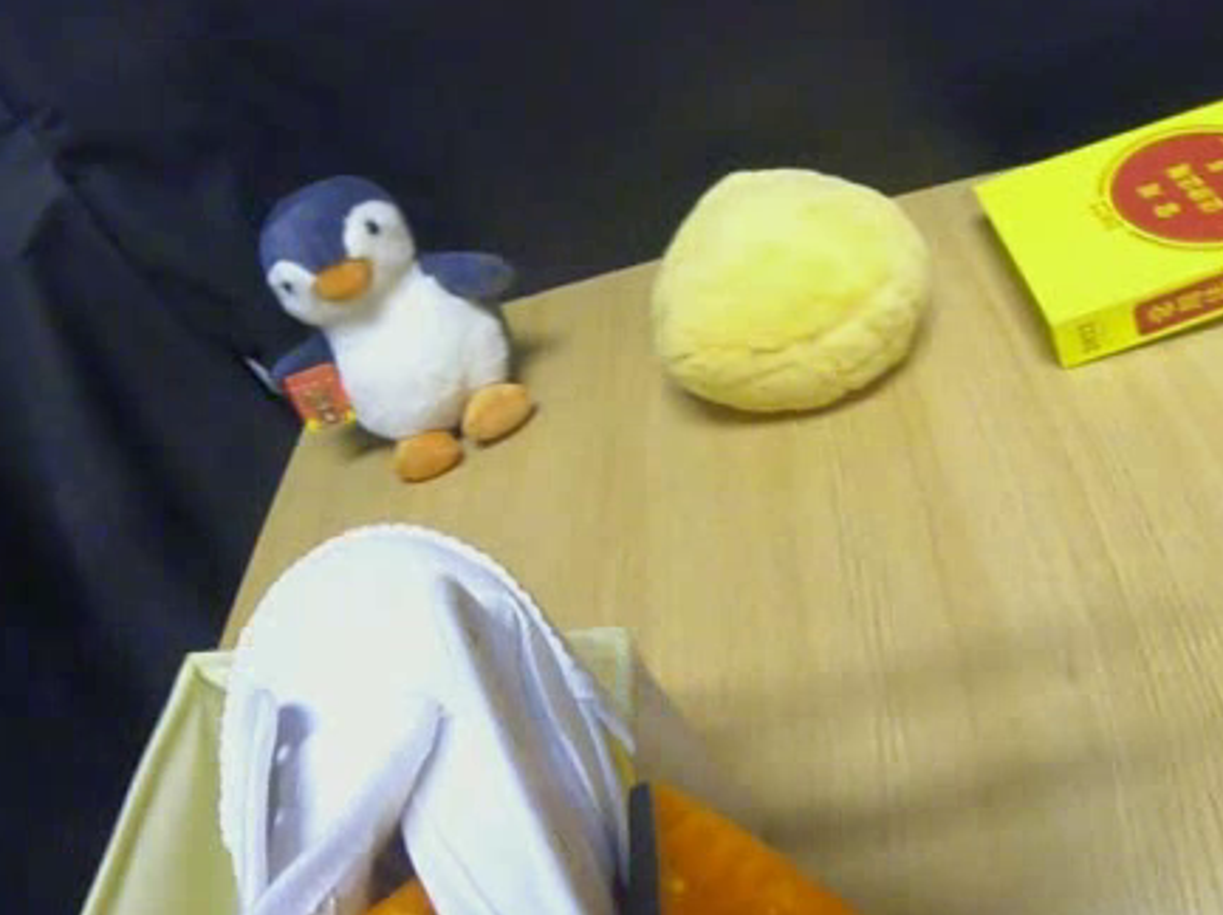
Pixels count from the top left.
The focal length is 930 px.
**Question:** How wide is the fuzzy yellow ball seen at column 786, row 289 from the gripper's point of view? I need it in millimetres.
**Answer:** 157mm

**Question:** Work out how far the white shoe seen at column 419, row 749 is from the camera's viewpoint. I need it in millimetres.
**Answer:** 120mm

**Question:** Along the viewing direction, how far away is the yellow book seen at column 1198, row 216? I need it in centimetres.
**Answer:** 45.2cm

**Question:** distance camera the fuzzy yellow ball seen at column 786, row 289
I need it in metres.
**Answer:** 0.479m

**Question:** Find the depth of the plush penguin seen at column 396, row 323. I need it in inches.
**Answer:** 22.7in

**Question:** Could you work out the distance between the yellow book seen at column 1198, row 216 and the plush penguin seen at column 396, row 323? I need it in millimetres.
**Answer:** 500mm

